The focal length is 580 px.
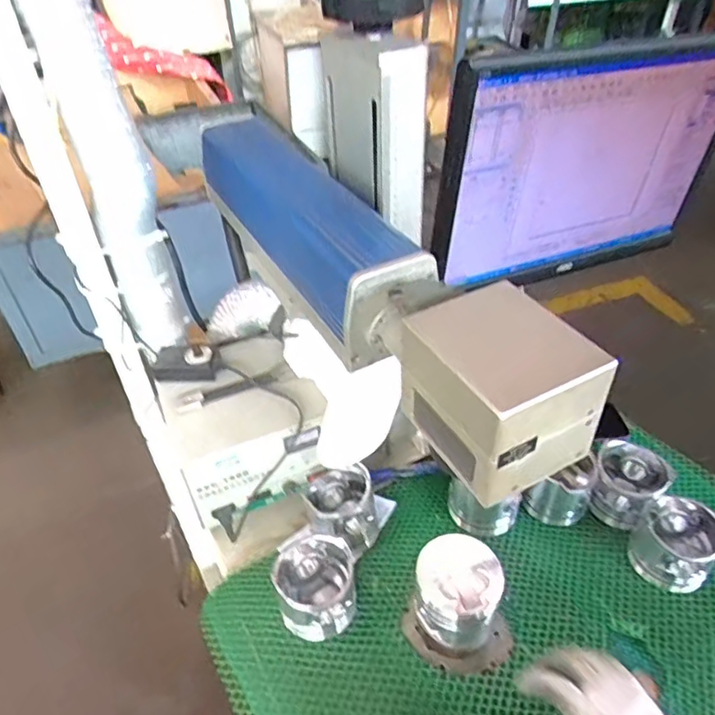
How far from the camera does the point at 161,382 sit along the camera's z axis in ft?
2.651

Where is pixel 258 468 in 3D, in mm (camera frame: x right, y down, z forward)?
(-130, 146, 763)

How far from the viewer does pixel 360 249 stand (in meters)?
0.515

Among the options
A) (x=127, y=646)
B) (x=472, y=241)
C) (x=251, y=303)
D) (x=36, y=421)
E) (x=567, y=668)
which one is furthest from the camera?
(x=36, y=421)

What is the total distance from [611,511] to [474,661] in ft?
0.884

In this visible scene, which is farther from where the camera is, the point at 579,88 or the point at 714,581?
the point at 714,581

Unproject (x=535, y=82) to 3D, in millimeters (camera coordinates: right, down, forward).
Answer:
(186, -289, 608)

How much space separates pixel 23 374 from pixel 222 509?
160.7 centimetres

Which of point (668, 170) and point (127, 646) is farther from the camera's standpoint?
point (127, 646)

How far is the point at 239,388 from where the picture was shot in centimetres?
80.5

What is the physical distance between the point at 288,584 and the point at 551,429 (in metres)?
0.429

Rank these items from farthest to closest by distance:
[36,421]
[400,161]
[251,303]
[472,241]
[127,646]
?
[36,421], [127,646], [251,303], [472,241], [400,161]

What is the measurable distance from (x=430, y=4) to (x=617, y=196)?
215.6 centimetres

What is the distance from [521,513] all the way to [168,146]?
2064 mm

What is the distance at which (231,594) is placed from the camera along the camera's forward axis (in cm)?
72.2

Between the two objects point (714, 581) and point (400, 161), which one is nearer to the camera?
point (400, 161)

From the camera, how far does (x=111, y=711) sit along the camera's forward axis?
1.289 m

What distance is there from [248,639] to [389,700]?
0.569 ft

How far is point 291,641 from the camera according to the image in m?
0.663

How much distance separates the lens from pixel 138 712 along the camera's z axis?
1290 mm

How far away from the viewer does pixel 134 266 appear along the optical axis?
2.588ft

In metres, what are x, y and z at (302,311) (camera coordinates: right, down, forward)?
(-0.057, -0.048, 0.603)

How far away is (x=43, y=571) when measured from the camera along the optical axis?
1.503 metres
